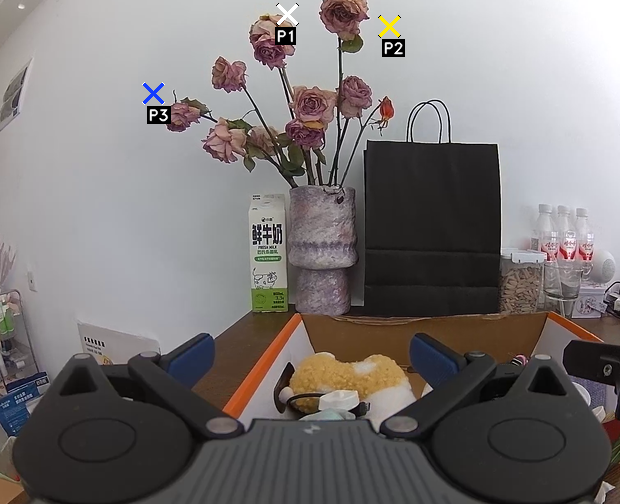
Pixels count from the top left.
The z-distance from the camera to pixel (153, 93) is 72 centimeters.
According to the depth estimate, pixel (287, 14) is 62 centimeters from the camera.
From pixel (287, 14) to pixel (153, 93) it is 44 centimeters.
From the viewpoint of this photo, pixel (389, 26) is 58 centimeters away.
